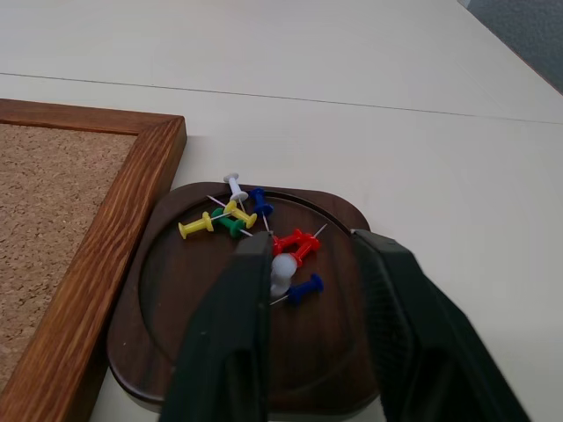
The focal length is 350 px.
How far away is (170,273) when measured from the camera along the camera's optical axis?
130mm

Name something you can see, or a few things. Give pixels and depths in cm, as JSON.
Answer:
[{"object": "brown tray", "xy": [176, 298], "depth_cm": 12.4}]

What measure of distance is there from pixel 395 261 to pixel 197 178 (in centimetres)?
12.5

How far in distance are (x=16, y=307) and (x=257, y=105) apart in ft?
0.562

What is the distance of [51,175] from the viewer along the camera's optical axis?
15.3cm

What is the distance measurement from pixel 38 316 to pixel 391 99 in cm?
24.4

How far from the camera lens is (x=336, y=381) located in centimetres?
10.7

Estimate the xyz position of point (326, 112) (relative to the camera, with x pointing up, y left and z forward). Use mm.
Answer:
(67, -33, 232)

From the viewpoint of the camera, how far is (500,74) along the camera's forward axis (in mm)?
308

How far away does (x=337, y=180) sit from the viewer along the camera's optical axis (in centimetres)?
18.7

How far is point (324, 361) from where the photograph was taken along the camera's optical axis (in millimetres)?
112

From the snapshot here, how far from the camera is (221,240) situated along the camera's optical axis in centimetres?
14.3

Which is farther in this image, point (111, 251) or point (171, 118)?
point (171, 118)

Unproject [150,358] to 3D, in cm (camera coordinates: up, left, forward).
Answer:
(-4.5, 3.9, 10.7)

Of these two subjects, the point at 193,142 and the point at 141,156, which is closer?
the point at 141,156

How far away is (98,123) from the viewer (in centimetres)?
17.9

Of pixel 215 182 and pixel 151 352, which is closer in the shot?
pixel 151 352

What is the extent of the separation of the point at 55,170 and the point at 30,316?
0.072 meters
